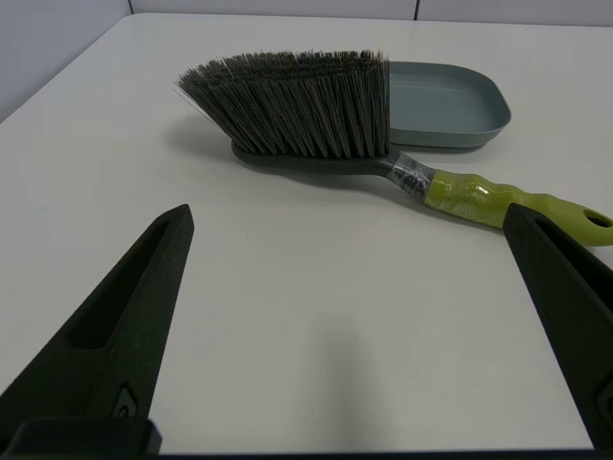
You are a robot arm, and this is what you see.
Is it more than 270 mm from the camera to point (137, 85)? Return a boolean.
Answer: true
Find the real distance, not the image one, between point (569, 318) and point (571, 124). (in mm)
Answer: approximately 359 mm
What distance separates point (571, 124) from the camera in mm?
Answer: approximately 370 mm
